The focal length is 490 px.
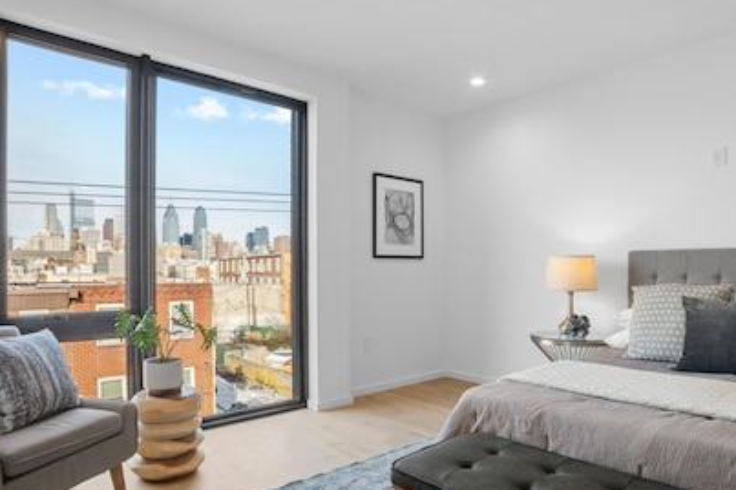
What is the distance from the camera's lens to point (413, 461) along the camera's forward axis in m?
1.66

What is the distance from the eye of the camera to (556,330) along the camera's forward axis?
3969 millimetres

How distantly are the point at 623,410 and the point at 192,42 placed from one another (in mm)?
3221

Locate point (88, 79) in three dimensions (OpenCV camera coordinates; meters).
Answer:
(-1.67, -0.99, 3.09)

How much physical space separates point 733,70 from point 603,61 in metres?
0.83

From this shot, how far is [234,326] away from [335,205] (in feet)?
3.93

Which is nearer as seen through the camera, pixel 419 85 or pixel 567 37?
pixel 567 37

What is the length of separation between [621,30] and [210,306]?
130 inches

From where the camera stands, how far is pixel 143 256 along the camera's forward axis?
125 inches

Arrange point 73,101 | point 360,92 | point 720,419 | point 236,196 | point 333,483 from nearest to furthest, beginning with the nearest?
point 720,419, point 333,483, point 73,101, point 236,196, point 360,92

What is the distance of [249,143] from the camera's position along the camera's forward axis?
12.3 feet

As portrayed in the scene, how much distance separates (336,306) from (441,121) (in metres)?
2.30

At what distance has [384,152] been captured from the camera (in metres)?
4.55

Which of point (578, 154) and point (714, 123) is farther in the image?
point (578, 154)

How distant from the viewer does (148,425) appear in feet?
8.43

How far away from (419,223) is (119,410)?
316 centimetres

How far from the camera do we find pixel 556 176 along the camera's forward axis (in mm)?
4091

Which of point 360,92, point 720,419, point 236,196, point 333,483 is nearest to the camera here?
point 720,419

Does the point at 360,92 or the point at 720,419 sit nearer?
the point at 720,419

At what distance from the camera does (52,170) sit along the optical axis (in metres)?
2.94

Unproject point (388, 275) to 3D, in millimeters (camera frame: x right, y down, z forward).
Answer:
(199, 286, 4528)

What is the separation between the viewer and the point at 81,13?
289 cm

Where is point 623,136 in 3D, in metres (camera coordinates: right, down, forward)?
(1.95, -0.82, 3.66)
